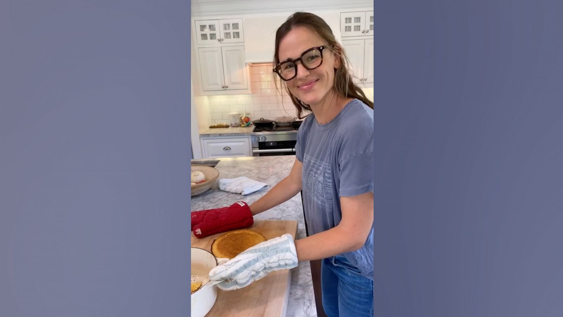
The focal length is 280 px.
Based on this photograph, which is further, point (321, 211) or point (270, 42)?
point (270, 42)

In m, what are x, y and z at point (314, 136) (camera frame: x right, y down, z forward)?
(0.10, -0.07, 0.90)

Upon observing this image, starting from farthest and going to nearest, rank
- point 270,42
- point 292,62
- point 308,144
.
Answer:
point 270,42, point 308,144, point 292,62

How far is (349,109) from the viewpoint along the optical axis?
76cm

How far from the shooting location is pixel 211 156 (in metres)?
3.24

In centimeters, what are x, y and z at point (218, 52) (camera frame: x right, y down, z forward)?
(-71, -121, 319)

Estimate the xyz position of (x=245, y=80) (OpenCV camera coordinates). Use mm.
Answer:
(-430, -917, 3318)

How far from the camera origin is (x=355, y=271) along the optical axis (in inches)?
31.7

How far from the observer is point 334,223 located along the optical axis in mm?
830

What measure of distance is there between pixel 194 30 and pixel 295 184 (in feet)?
9.04

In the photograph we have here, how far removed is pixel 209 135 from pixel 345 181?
8.68 feet

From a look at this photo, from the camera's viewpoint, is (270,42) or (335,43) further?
(270,42)

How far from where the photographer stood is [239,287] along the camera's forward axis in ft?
2.11

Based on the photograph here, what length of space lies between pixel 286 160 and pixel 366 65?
191 cm

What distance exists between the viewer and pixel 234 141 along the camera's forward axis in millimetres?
3123

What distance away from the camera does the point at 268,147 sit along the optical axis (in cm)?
305

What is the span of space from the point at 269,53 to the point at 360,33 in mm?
1003

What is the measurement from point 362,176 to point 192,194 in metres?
0.89

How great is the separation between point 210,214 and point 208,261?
25 centimetres

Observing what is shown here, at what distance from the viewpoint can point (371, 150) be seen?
2.15 ft

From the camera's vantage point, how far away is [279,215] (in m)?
1.11

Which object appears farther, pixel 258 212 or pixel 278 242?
pixel 258 212

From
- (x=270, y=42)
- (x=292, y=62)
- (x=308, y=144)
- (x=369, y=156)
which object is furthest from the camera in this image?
(x=270, y=42)
